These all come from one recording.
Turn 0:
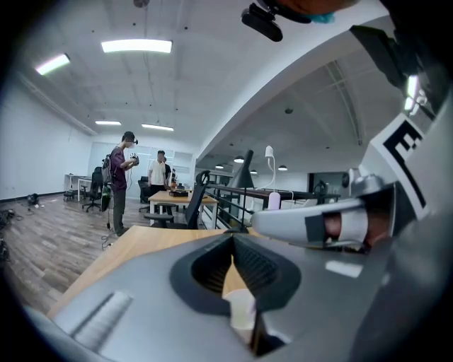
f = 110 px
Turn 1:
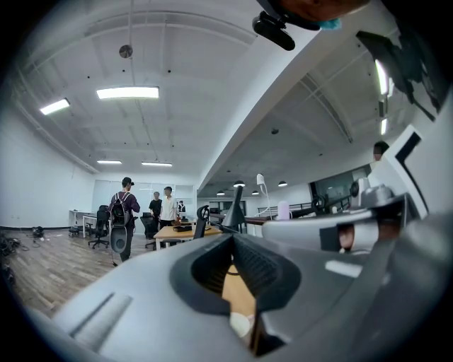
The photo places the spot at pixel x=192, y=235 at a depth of 1.35 meters.
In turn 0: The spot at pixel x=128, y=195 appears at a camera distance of 3.51 meters.
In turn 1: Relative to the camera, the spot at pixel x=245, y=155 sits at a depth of 4.27 meters.
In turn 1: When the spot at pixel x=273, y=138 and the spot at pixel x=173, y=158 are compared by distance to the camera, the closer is the spot at pixel x=273, y=138.
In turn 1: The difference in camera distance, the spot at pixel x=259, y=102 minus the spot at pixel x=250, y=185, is -5.35 meters.
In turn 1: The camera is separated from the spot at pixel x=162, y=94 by 1.78 meters.
